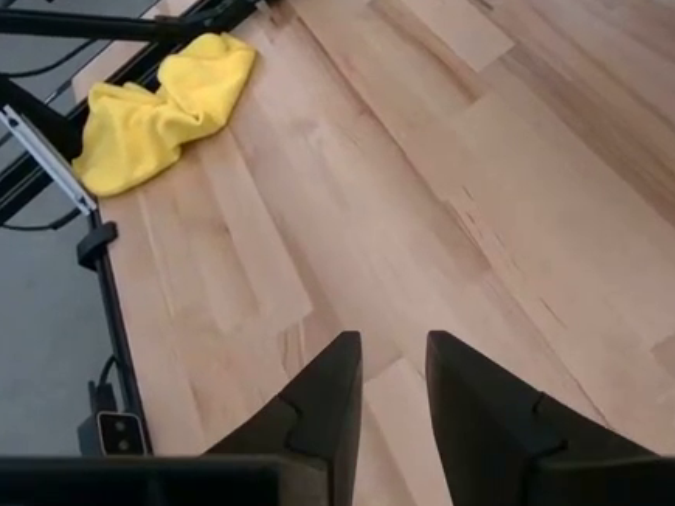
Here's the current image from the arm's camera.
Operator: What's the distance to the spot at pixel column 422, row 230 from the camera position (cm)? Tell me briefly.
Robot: It's roughly 41.4 centimetres from the lens.
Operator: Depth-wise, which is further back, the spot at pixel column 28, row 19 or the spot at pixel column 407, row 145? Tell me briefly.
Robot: The spot at pixel column 28, row 19, by depth.
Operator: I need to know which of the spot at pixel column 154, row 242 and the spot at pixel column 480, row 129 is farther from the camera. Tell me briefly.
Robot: The spot at pixel column 154, row 242.
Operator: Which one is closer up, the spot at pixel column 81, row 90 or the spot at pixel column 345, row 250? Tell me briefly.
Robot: The spot at pixel column 345, row 250 sits closer.
